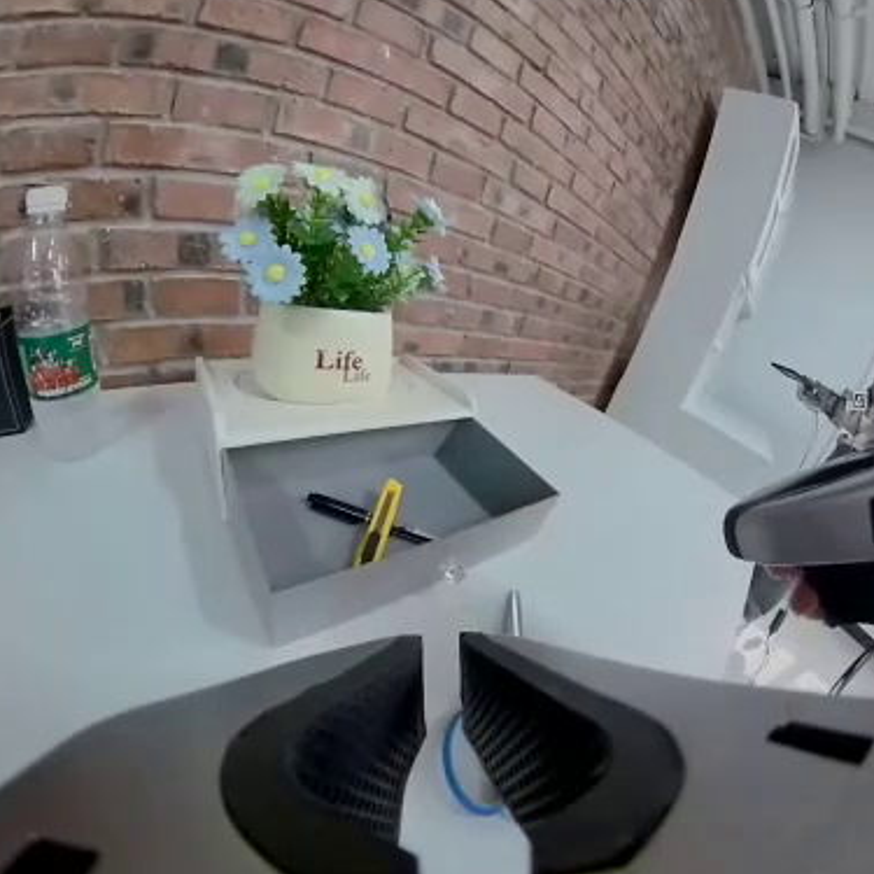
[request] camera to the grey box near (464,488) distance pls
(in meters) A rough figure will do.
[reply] 0.35 meters
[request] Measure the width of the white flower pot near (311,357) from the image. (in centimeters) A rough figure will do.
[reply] 7 centimeters
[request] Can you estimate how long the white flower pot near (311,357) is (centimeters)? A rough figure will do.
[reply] 12 centimeters
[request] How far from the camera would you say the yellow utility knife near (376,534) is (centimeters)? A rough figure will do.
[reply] 25 centimeters
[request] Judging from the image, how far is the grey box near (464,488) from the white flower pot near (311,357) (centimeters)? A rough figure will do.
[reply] 19 centimeters
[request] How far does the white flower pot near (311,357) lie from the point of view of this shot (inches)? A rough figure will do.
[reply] 10 inches
